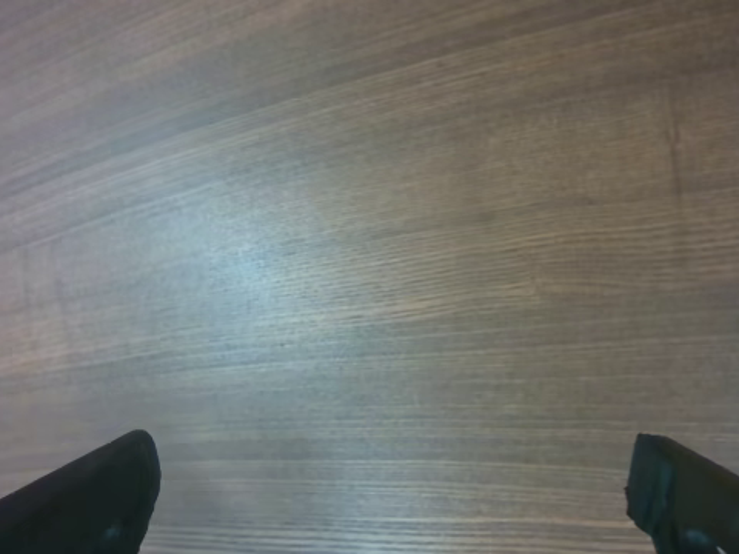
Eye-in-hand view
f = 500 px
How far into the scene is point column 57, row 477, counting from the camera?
Roughly 73 mm from the viewpoint.

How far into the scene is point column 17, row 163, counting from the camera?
Roughly 434 mm from the viewpoint.

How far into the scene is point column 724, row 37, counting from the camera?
Roughly 233 mm from the viewpoint.

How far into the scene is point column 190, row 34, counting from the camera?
Roughly 362 mm from the viewpoint.

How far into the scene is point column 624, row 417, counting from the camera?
Roughly 251 mm from the viewpoint.

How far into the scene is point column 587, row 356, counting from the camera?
Roughly 259 mm from the viewpoint.

